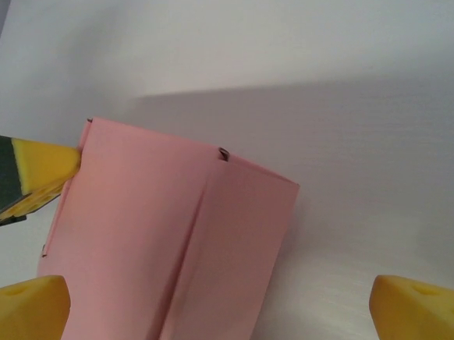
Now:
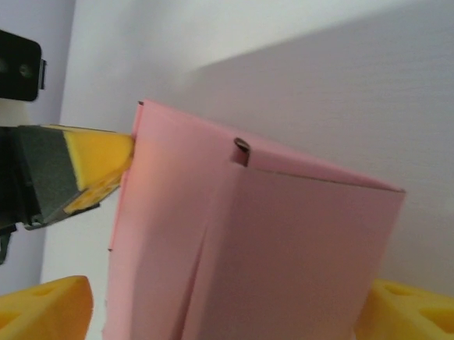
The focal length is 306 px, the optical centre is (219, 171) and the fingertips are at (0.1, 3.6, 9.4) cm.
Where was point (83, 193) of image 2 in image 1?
[25, 199]
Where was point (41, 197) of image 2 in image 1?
out of view
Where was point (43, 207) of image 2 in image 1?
out of view
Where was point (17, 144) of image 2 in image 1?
out of view
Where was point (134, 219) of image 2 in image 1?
[76, 224]
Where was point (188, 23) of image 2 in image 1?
[133, 58]
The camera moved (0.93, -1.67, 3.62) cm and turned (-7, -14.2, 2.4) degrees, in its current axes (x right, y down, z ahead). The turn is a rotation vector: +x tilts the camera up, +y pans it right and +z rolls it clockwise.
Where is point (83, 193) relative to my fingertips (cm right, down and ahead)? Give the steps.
Same point in image 1: (25, 199)
Lens distortion: small
Without the rotation = (25, 199) rotated by (7, 14.2, -2.4) degrees = (120, 166)
Shift in x = 120 - 83 = 37 px
Pixels from centre = 120 - 219 = -99 px
Depth = (focal length * move right - pixels from centre * move ahead) / shift = (306 * 0.93 - (-99) * 3.62) / 37 = (284.58 - (-358.38)) / 37 = 642.96 / 37 = 17.4 cm
Right of the camera = (x - centre x) * depth / focal length = (83 - 219) * 17.4 / 306 = -7.7 cm
Down from the camera = (y - centre y) * depth / focal length = (193 - 171) * 17.4 / 306 = 1.3 cm
Offset = (right, down, depth) - fingertips = (-7.7, 1.3, 17.4) - (0.1, 3.6, 9.4) = (-7.8, -2.3, 8.0) cm
Would closing now pinch that exact spot? no
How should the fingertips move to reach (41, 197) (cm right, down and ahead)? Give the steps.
Same point in image 1: out of view, so can't triangulate
Depth by eye: about 17.8 cm
Right of the camera = (x - centre x) * depth / focal length = (41 - 219) * 17.8 / 306 = -10.4 cm
Down from the camera = (y - centre y) * depth / focal length = (197 - 171) * 17.8 / 306 = 1.5 cm
Offset = (right, down, depth) - fingertips = (-10.4, 1.5, 17.8) - (0.1, 3.6, 9.4) = (-10.5, -2.1, 8.4) cm
Would closing now pinch that exact spot? no
